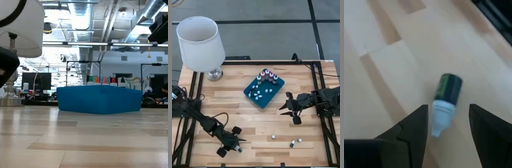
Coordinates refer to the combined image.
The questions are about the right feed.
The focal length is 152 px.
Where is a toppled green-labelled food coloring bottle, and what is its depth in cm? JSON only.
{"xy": [444, 102], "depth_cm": 11.5}
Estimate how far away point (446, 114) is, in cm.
11.4
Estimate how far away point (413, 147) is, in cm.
6.5
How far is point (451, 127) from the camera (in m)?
0.13
